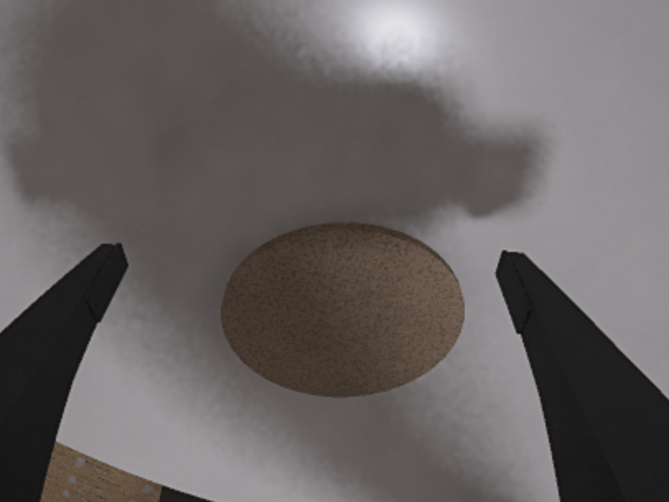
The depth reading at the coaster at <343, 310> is 6.1 inches.
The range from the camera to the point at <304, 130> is 4.7 inches.
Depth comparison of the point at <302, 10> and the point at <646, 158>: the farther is the point at <646, 158>.
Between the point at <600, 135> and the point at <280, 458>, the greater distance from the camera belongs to the point at <280, 458>.
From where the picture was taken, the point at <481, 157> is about 4.9 inches away.
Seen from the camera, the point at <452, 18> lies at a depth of 3.9 inches.
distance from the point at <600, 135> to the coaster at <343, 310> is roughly 4.1 inches
